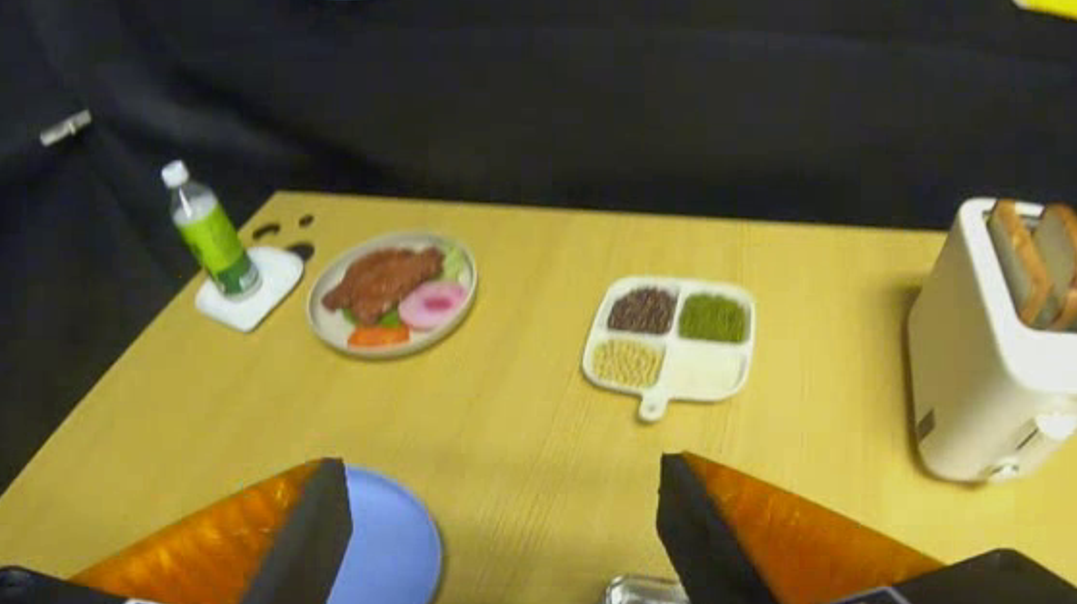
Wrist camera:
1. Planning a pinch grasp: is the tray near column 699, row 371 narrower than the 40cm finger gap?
Yep.
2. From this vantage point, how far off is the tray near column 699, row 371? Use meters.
0.55m.
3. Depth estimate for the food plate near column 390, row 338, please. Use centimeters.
66cm.
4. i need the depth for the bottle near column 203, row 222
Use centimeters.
70cm.
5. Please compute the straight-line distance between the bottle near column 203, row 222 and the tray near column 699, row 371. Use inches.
23in.
